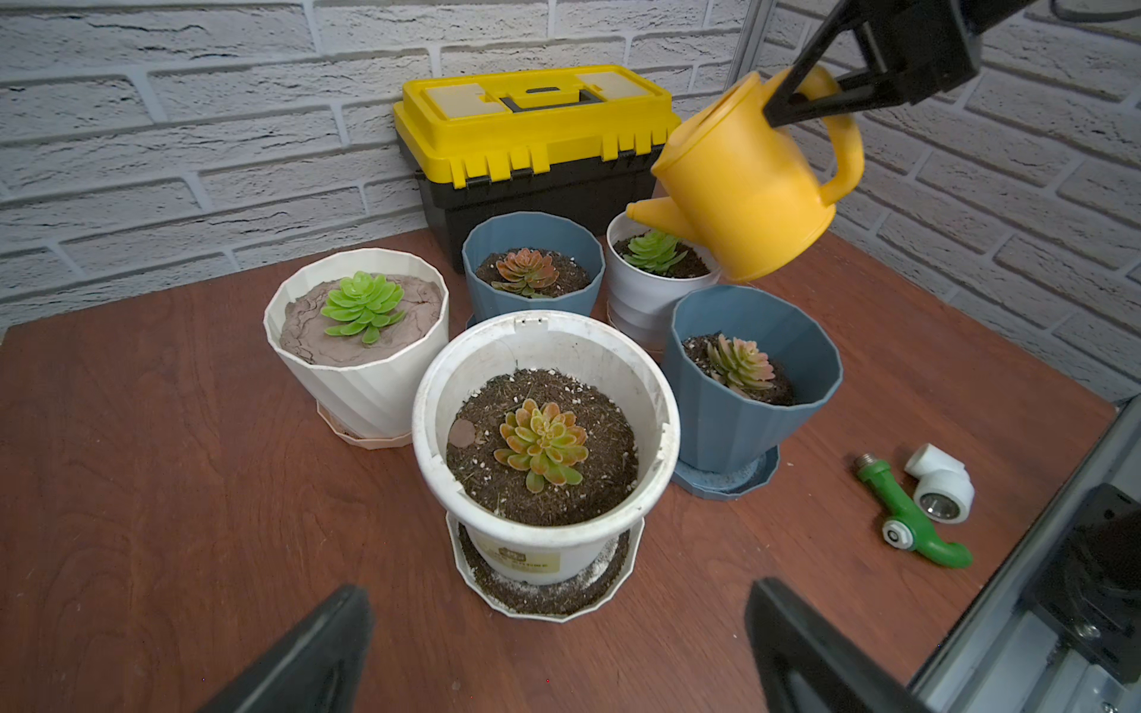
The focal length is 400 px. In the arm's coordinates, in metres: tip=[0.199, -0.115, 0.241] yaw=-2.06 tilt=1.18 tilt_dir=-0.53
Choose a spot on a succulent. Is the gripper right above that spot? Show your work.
Succulent: pixel (544, 439)
Spot straight below the gripper: (527, 686)
Offset right in the picture: about 0.001 m
Offset up in the picture: about 0.115 m
Picture right, in the arm's axes = (cos(yaw), sin(yaw)) = (cos(-2.06), sin(-2.06)) = (-0.470, -0.883)
Picture up, in the arm's axes = (-sin(yaw), cos(yaw)) = (0.883, -0.470)
Move = offset right * picture right + offset up * picture up = 0.001 * (-0.470, -0.883) + 0.115 * (0.883, -0.470) = (0.101, -0.055) m
Goal = tip + move = (0.199, -0.115) + (0.101, -0.055) = (0.300, -0.170) m
Length of the move = sqrt(0.101^2 + (-0.055)^2) = 0.115 m
Lined up (within 0.02 m)? 0.115 >= 0.02, so no
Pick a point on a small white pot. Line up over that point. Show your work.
Small white pot: pixel (568, 343)
Spot straight below the gripper: (527, 686)
Offset right in the picture: about 0.016 m
Offset up in the picture: about 0.195 m
Picture right, in the arm's axes = (cos(yaw), sin(yaw)) = (cos(-2.06), sin(-2.06)) = (-0.470, -0.883)
Picture up, in the arm's axes = (-sin(yaw), cos(yaw)) = (0.883, -0.470)
Move = offset right * picture right + offset up * picture up = 0.016 * (-0.470, -0.883) + 0.195 * (0.883, -0.470) = (0.165, -0.106) m
Goal = tip + move = (0.199, -0.115) + (0.165, -0.106) = (0.364, -0.221) m
Length of the move = sqrt(0.165^2 + (-0.106)^2) = 0.196 m
Lined up already (within 0.02 m)? 0.196 >= 0.02, so no
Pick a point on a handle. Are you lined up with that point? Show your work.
Handle: pixel (818, 85)
Spot straight below the gripper: (527, 686)
Offset right in the picture: about 0.173 m
Offset up in the picture: about 0.294 m
Picture right, in the arm's axes = (cos(yaw), sin(yaw)) = (cos(-2.06), sin(-2.06)) = (-0.470, -0.883)
Picture up, in the arm's axes = (-sin(yaw), cos(yaw)) = (0.883, -0.470)
Move = offset right * picture right + offset up * picture up = 0.173 * (-0.470, -0.883) + 0.294 * (0.883, -0.470) = (0.178, -0.291) m
Goal = tip + move = (0.199, -0.115) + (0.178, -0.291) = (0.377, -0.406) m
Length of the move = sqrt(0.178^2 + (-0.291)^2) = 0.341 m
Lined up (within 0.02 m)? 0.341 >= 0.02, so no
